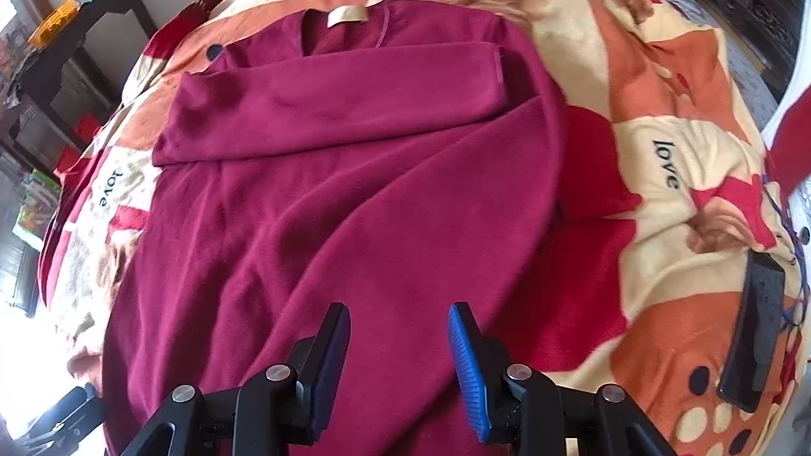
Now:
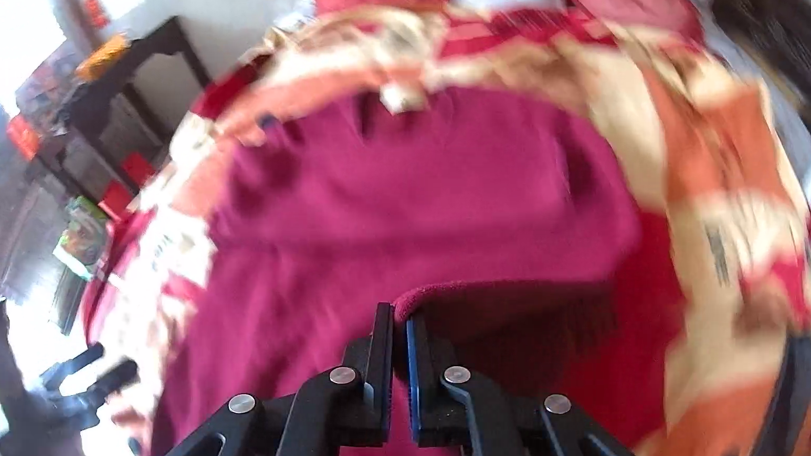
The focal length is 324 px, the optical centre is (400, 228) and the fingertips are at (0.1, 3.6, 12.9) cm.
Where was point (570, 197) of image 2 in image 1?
[506, 97]
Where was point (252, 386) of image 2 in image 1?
[195, 300]
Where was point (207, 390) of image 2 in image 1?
[152, 311]
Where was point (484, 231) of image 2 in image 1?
[421, 126]
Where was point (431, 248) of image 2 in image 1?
[370, 148]
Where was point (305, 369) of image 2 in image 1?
[246, 273]
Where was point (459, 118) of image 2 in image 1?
[395, 27]
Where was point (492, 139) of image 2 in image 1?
[428, 45]
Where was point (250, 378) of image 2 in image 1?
[193, 291]
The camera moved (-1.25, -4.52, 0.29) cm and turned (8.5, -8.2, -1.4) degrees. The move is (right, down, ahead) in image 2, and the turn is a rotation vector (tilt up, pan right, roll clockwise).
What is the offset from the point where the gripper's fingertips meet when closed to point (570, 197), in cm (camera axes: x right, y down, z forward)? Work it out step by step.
Match in image 1: (506, 97)
Lens distortion: too large to triangulate
Depth ≈ 22.5 cm
Right of the camera ≈ 13.1 cm
Down from the camera ≈ -2.4 cm
From the fingertips = (right, down, depth) − fingertips = (13.1, -2.4, 22.5) − (0.1, 3.6, 12.9) = (13.0, -6.0, 9.6) cm
Between the fingers? no
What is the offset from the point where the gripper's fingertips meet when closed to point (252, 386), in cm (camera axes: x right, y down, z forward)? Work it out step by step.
Match in image 1: (195, 300)
Lens distortion: too large to triangulate
Depth ≈ 21.7 cm
Right of the camera ≈ -11.9 cm
Down from the camera ≈ 12.7 cm
From the fingertips = (right, down, depth) − fingertips = (-11.9, 12.7, 21.7) − (0.1, 3.6, 12.9) = (-12.0, 9.1, 8.8) cm
Between the fingers? no
